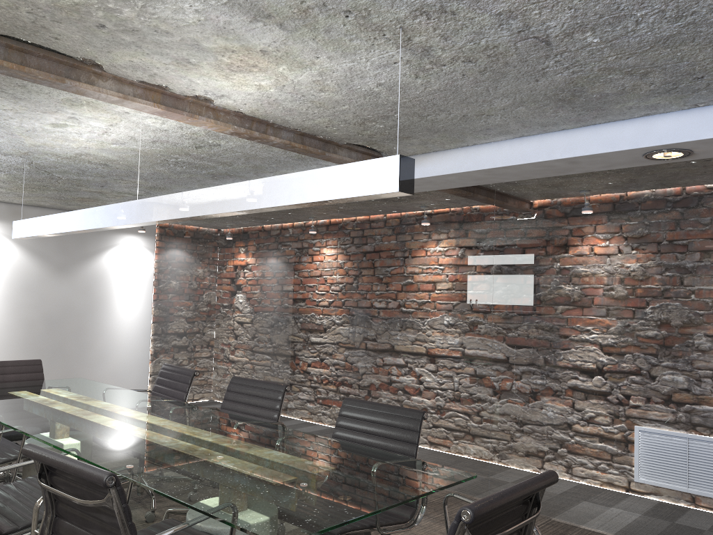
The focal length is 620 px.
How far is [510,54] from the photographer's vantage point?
82.6 inches

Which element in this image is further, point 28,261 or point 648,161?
point 28,261

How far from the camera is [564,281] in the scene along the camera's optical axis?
385 cm

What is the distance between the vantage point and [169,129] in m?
3.19

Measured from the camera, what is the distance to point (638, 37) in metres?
1.94

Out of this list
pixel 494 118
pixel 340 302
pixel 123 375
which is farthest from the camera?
pixel 123 375

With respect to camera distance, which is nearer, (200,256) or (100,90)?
(100,90)

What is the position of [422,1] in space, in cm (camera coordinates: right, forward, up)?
(19, 174, 75)

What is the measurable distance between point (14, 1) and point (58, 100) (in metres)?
0.99

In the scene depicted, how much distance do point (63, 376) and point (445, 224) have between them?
4.40 meters

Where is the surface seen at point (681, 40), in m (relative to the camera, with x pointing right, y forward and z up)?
(1.02, 1.94, 0.72)

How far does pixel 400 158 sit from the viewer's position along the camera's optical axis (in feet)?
6.05

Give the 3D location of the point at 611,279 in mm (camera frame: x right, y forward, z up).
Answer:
(1512, 3658, -72)

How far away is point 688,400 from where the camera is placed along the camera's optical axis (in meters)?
3.35

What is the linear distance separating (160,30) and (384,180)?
886mm

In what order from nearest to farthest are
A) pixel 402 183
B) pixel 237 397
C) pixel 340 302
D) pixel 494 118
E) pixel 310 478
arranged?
1. pixel 402 183
2. pixel 310 478
3. pixel 494 118
4. pixel 237 397
5. pixel 340 302

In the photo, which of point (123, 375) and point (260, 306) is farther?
point (123, 375)

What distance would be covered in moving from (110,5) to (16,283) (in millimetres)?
5080

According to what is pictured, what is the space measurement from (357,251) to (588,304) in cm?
194

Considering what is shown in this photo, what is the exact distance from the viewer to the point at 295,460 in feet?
7.40

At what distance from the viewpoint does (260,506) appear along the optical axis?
1752mm

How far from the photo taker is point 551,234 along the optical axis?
3929mm

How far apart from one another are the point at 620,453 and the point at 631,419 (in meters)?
0.21
